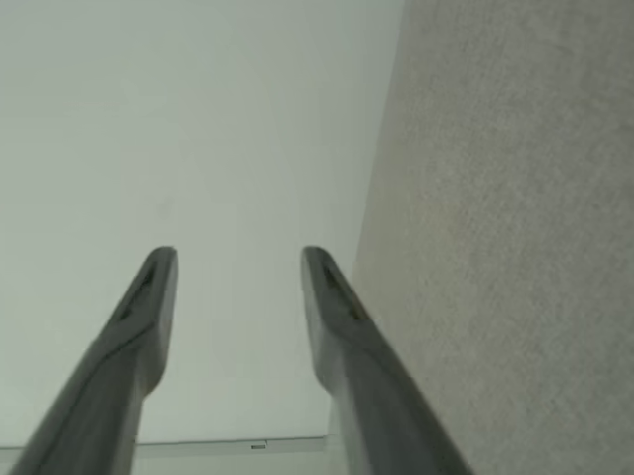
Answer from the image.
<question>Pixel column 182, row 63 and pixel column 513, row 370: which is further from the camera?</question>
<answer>pixel column 182, row 63</answer>
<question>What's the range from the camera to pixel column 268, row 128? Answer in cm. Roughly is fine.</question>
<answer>roughly 59 cm</answer>
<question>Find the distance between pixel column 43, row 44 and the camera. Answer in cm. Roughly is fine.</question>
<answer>roughly 48 cm</answer>
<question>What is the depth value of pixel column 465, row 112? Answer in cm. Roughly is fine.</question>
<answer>roughly 25 cm</answer>
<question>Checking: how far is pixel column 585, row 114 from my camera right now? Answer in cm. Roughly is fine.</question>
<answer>roughly 18 cm</answer>
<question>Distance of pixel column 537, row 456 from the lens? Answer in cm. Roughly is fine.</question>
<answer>roughly 21 cm</answer>
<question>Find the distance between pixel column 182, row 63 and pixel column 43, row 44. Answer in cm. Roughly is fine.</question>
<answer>roughly 17 cm</answer>
